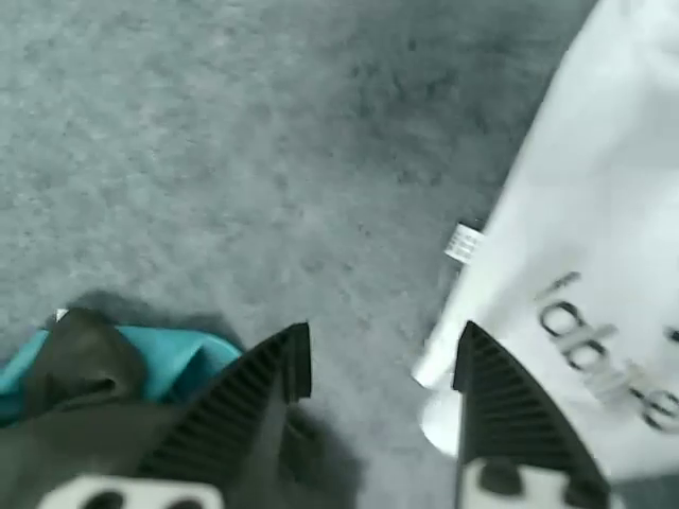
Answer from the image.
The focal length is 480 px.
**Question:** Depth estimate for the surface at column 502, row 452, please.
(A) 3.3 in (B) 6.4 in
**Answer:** A

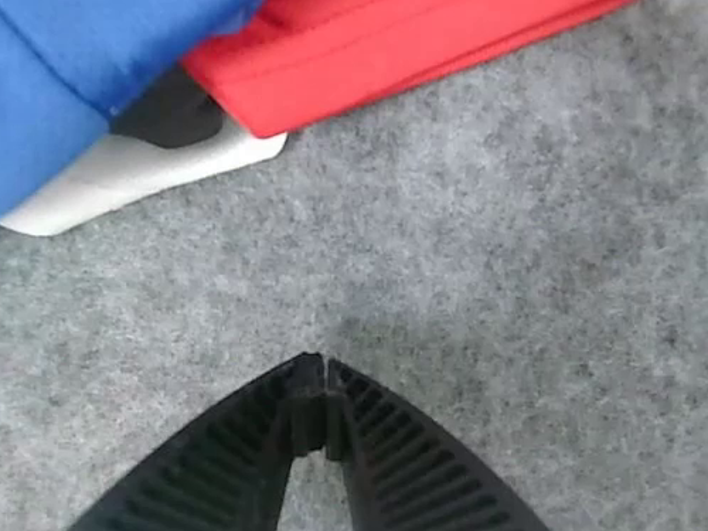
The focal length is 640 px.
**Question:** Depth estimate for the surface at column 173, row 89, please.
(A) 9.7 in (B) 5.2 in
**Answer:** B

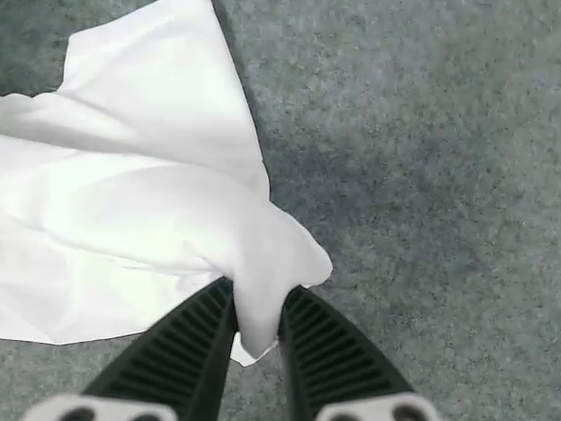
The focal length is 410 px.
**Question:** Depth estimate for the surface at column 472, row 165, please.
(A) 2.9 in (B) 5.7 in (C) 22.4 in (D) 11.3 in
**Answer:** D

